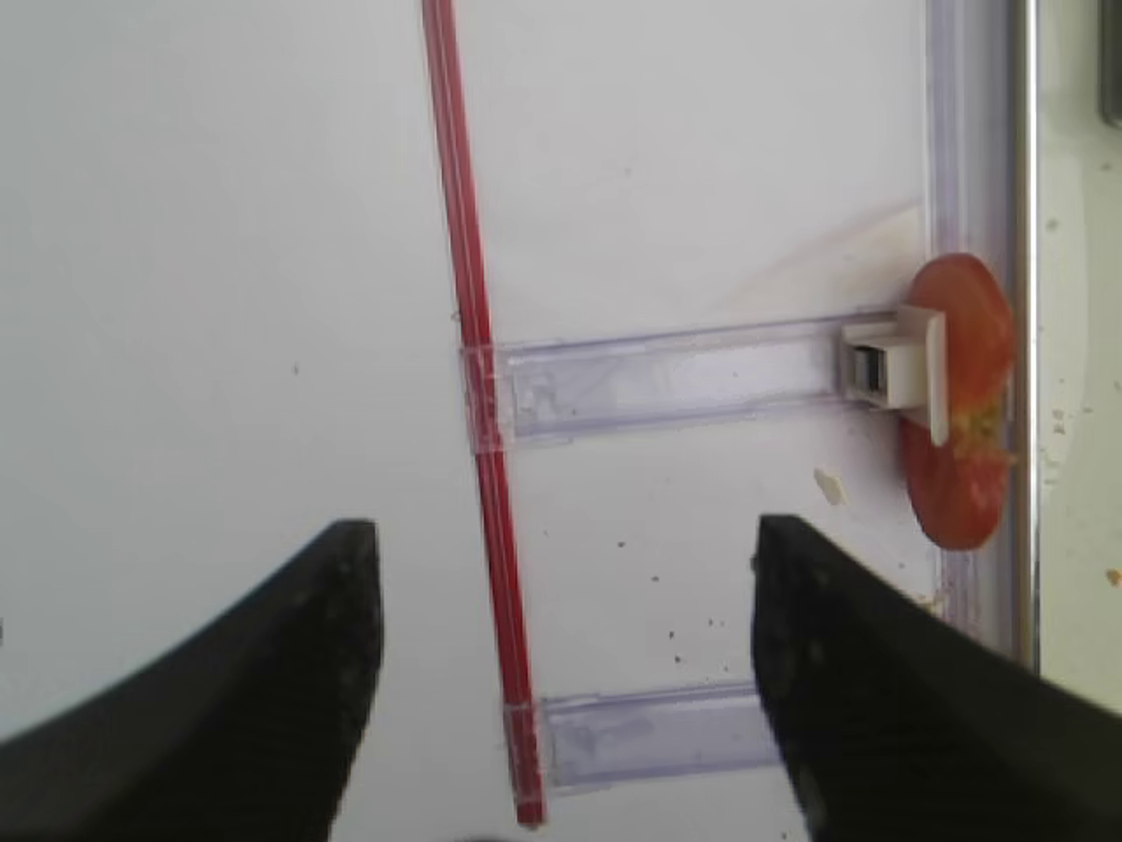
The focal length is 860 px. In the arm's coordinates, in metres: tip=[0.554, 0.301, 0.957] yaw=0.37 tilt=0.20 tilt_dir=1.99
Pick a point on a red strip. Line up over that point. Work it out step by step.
Red strip: pixel (516, 744)
Where the gripper would land: (565, 364)
Error right in the image ≈ -0.019 m
Error up in the image ≈ -0.150 m
Image right, in the arm's axes = (cos(yaw), sin(yaw)) = (cos(0.37), sin(0.37)) = (0.932, 0.362)
Image up, in the arm's axes = (-sin(yaw), cos(yaw)) = (-0.362, 0.932)
Move = error right * image right + error up * image up = -0.019 * (0.932, 0.362) + (-0.150) * (-0.362, 0.932) = (0.037, -0.147) m
Goal = tip + move = (0.554, 0.301) + (0.037, -0.147) = (0.591, 0.154) m
Distance to move = sqrt(0.037^2 + (-0.147)^2) = 0.152 m
Lined up to begin with (within 0.02 m)? 0.152 >= 0.02, so no
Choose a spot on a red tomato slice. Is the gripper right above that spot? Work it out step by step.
Red tomato slice: pixel (959, 478)
Where the gripper would land: (565, 364)
Error right in the image ≈ 0.120 m
Error up in the image ≈ -0.026 m
Image right, in the arm's axes = (cos(yaw), sin(yaw)) = (cos(0.37), sin(0.37)) = (0.932, 0.362)
Image up, in the arm's axes = (-sin(yaw), cos(yaw)) = (-0.362, 0.932)
Move = error right * image right + error up * image up = 0.120 * (0.932, 0.362) + (-0.026) * (-0.362, 0.932) = (0.121, 0.019) m
Goal = tip + move = (0.554, 0.301) + (0.121, 0.019) = (0.675, 0.320) m
Distance to move = sqrt(0.121^2 + 0.019^2) = 0.122 m
Lined up (within 0.02 m)? 0.122 >= 0.02, so no
